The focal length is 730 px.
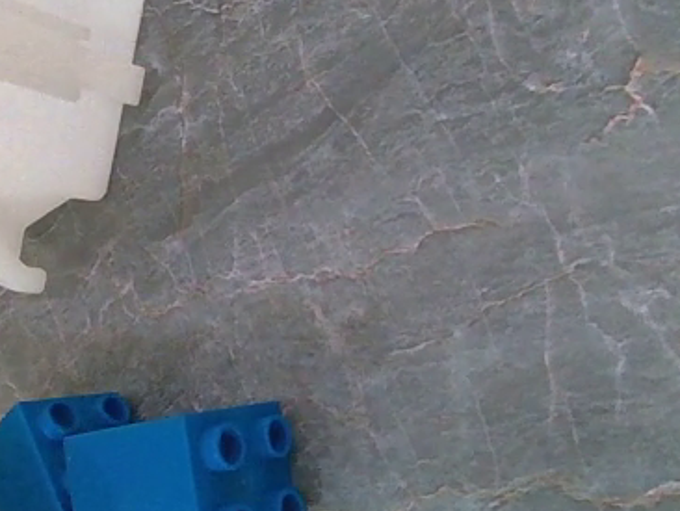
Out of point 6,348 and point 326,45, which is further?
point 6,348

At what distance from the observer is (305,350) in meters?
0.163

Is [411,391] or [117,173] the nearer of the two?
[411,391]

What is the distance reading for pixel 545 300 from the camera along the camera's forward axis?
0.136 metres

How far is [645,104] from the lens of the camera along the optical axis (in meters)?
0.130

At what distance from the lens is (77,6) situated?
176mm

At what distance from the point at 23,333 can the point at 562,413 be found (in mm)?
163

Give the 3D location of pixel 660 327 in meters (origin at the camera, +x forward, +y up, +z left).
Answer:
(0.125, -0.012, -0.054)

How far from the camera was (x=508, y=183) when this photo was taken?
0.464 ft

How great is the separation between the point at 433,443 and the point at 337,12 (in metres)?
0.096

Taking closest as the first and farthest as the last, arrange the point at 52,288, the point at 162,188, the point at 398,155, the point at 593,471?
the point at 593,471 < the point at 398,155 < the point at 162,188 < the point at 52,288

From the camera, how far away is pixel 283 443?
6.15 inches

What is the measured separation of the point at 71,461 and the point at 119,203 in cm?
7.5

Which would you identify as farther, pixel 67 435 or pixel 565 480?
pixel 67 435

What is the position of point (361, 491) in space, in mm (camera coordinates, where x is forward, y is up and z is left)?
(152, -50, -4)

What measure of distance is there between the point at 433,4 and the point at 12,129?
98 mm

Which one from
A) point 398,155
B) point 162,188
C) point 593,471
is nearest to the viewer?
point 593,471

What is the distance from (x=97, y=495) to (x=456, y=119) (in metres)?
0.108

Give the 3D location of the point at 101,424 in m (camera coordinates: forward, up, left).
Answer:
(0.173, -0.042, 0.059)

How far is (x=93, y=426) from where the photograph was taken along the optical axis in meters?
0.171

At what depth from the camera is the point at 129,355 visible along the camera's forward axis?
0.632ft

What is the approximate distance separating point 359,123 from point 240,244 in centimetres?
4.1

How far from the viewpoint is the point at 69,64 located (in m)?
0.167
